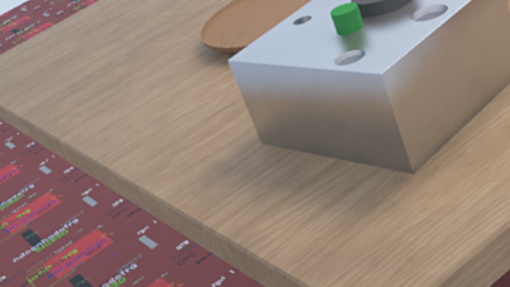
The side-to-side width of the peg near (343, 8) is 0.8 inches.
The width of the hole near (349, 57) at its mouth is 0.9 inches.
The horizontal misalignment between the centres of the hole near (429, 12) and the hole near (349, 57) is 2.7 inches.
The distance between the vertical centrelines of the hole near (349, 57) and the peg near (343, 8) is 2.0 inches.
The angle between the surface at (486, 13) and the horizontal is 90°.
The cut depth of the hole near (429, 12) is 0.2 inches.
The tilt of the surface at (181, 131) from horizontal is 0°.
